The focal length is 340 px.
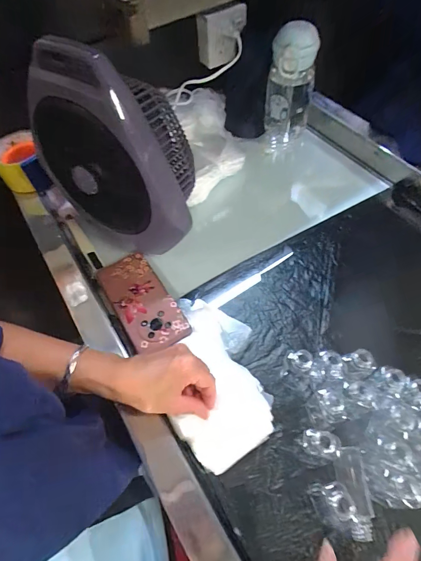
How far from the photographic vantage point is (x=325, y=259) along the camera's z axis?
1.691 feet

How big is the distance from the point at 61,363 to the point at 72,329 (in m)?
0.11

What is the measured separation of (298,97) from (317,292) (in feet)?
1.18

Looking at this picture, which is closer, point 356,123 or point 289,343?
point 289,343

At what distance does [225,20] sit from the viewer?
60.6cm

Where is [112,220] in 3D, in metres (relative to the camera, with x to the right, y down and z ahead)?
(-0.144, -0.088, 0.500)

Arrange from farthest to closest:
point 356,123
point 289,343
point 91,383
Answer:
1. point 356,123
2. point 289,343
3. point 91,383

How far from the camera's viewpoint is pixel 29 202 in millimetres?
569

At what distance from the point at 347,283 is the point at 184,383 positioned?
0.29m

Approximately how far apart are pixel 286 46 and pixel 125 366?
20.56 inches

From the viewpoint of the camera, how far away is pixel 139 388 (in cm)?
33.8

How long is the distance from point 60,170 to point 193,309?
292 mm

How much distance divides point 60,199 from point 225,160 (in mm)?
317

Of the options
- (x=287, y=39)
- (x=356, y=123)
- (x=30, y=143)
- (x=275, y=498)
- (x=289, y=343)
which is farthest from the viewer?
(x=356, y=123)

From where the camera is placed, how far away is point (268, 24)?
0.58 meters

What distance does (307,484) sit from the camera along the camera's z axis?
1.199ft

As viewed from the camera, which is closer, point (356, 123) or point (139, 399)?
point (139, 399)

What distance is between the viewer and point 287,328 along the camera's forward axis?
0.46 m

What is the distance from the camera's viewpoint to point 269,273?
0.51 m

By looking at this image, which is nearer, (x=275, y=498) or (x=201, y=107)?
(x=275, y=498)

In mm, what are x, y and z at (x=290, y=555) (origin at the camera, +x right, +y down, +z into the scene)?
(79, 272, 335)

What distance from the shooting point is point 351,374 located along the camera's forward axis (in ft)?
1.19

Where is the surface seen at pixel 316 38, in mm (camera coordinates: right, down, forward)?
(164, -374, 522)
